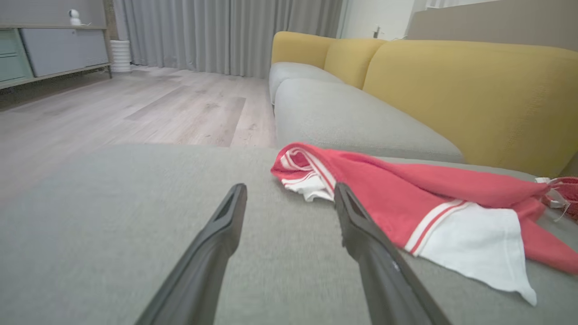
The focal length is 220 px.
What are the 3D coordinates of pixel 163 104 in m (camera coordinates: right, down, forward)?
(-1.039, -0.565, 1.807)

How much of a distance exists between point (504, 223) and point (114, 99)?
2358 millimetres

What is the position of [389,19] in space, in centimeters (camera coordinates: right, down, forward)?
(87.7, -134.1, 188.9)

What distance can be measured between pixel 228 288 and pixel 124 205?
6.69 inches

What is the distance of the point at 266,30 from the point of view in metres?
3.255

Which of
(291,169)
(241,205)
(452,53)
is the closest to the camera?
(241,205)

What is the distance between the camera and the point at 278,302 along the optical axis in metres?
0.181

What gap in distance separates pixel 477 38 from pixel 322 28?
9.012ft

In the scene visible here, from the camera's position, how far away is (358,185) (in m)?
0.282

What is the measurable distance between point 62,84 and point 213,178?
9.100ft

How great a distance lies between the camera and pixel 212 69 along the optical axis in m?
3.455

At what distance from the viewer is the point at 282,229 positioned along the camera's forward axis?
24.7 centimetres

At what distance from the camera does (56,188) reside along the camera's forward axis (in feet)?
0.909

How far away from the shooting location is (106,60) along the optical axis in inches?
88.38

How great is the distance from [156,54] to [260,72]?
5.218 feet

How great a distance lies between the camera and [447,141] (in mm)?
751

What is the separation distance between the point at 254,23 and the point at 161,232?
3739 mm

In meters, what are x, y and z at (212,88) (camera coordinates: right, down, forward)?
(-0.877, -0.957, 2.498)

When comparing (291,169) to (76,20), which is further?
(76,20)

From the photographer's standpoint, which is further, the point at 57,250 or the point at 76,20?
the point at 76,20

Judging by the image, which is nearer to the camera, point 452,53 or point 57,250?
point 57,250

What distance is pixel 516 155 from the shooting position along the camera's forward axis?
63.4 cm

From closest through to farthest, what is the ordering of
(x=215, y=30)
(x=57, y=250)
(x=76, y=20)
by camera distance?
1. (x=57, y=250)
2. (x=76, y=20)
3. (x=215, y=30)
